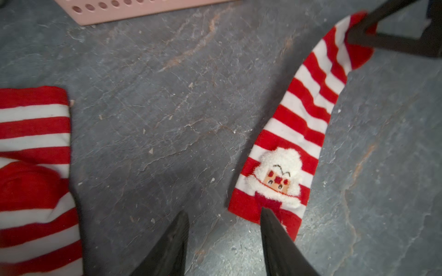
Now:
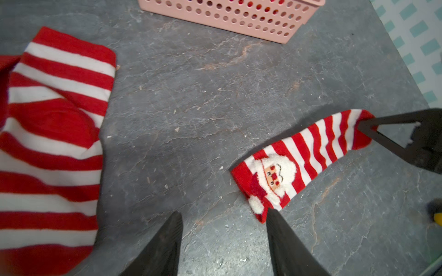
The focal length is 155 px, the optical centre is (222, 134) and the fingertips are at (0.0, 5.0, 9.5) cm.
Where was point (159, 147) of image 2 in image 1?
[135, 178]
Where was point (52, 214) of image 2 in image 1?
out of view
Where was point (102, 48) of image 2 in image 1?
[46, 89]
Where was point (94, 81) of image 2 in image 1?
[47, 129]
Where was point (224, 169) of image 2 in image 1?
[217, 180]
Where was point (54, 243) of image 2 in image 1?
out of view
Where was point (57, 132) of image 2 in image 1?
[16, 201]
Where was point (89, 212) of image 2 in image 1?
[74, 273]
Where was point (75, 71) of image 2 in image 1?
[24, 126]
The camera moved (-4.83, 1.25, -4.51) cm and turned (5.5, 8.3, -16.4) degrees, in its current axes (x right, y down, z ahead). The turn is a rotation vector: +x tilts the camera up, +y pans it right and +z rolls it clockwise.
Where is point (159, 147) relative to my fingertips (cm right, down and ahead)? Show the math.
Match in image 1: (135, 178)
Lens distortion: small
Without the rotation = (135, 178) rotated by (-5.5, -8.3, 16.4) degrees = (87, 166)
Parallax in x = 87 - 159 = -72 px
Pixels from centre = 87 - 222 = -135 px
Depth = (focal length * move right - pixels from centre * move ahead) / parallax = (155 * (-4.83) - (-135) * (-4.51)) / (-72) = (-748.65 - 608.85) / (-72) = -1357.5 / (-72) = 18.9 cm
Right of the camera = (x - centre x) * depth / focal length = (159 - 222) * 18.9 / 155 = -7.7 cm
Down from the camera = (y - centre y) * depth / focal length = (147 - 134) * 18.9 / 155 = 1.6 cm
Offset = (right, down, depth) - fingertips = (-7.7, 1.6, 18.9) - (0.0, 5.0, 9.5) = (-7.7, -3.4, 9.4) cm
If I closed now, would that point be between the fingertips? no
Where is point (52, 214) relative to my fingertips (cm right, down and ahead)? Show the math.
Match in image 1: out of view, so can't triangulate
Depth by eye ≈ 12.7 cm
Right of the camera ≈ -14.0 cm
Down from the camera ≈ 6.2 cm
Offset = (right, down, depth) - fingertips = (-14.0, 6.2, 12.7) - (0.0, 5.0, 9.5) = (-14.0, 1.2, 3.2) cm
If I closed now, would that point be between the fingertips? no
